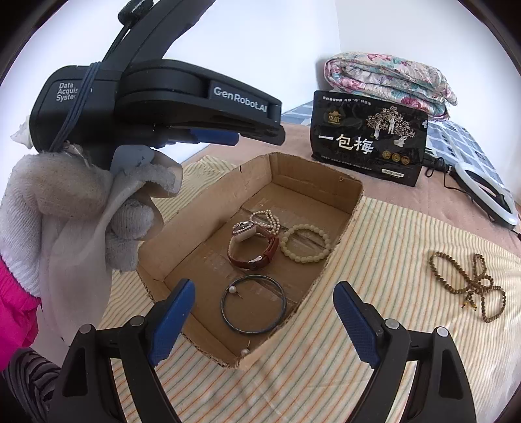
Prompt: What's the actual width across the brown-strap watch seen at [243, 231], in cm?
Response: 5.7 cm.

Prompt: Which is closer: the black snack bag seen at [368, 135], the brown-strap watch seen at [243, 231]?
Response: The brown-strap watch.

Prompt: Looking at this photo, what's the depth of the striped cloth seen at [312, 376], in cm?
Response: 14.6 cm.

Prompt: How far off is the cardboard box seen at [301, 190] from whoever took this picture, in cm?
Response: 31.2 cm.

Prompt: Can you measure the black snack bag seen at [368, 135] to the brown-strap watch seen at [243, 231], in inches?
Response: 11.6 in.

